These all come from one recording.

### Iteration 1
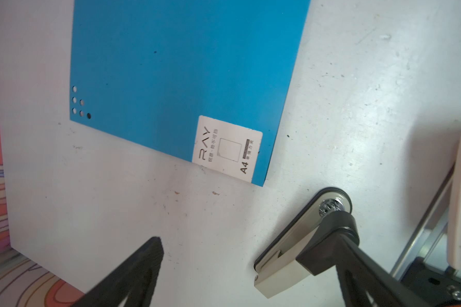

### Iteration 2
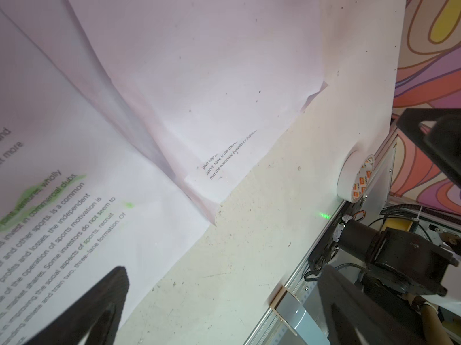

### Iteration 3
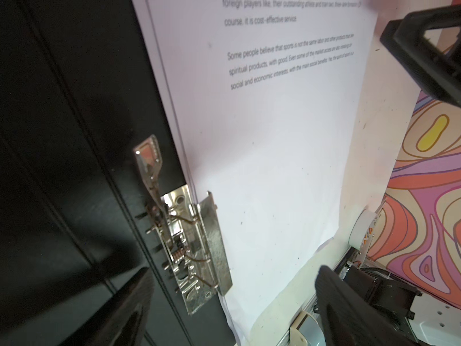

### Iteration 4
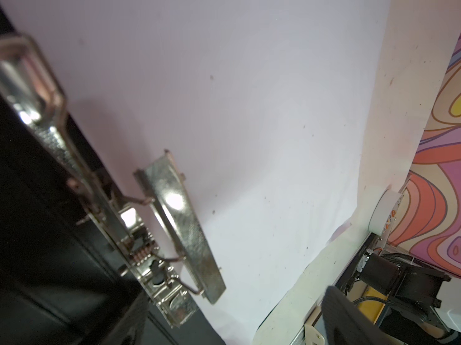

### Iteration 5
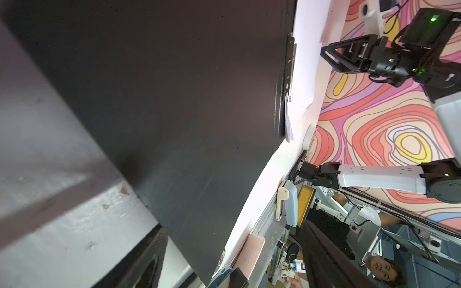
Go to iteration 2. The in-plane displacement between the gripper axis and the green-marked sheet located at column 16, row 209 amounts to 103 mm to the left and 26 mm up.
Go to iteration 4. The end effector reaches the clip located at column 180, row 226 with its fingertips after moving 16 mm to the left, 45 mm up and 5 mm back.
